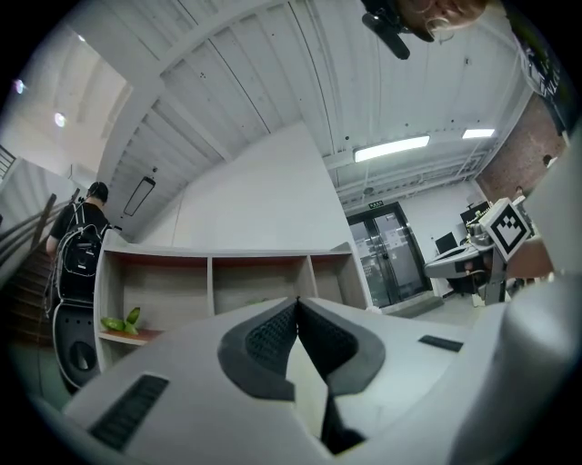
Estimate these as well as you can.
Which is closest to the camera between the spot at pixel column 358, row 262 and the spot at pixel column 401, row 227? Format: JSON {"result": "spot at pixel column 358, row 262"}
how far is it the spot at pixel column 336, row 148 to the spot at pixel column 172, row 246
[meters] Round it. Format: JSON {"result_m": 2.6}
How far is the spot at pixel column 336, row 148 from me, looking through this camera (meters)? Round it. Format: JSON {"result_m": 1.8}
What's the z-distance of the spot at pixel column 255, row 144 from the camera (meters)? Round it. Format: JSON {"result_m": 1.5}
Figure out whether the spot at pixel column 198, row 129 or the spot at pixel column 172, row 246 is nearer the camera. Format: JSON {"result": "spot at pixel column 198, row 129"}
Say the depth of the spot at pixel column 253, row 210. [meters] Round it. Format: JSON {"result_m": 1.1}
